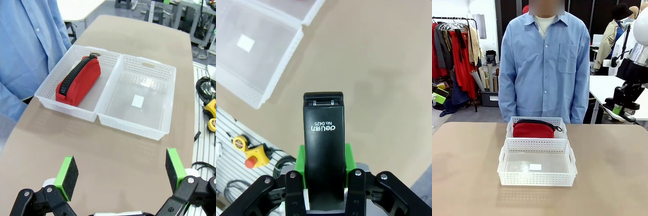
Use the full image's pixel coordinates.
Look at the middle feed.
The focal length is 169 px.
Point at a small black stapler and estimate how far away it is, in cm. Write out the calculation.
Position in the image: (324, 146)
Edge pixels: (305, 151), (345, 151)
Span in the image = 345 - 305 = 40 px
Actual span ≈ 2.6 cm
Depth = focal length * actual span / span in the image = 169 * 2.6 / 40 = 11.0 cm
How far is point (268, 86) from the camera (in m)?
0.358
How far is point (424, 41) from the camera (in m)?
0.358
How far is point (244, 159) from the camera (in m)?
0.663
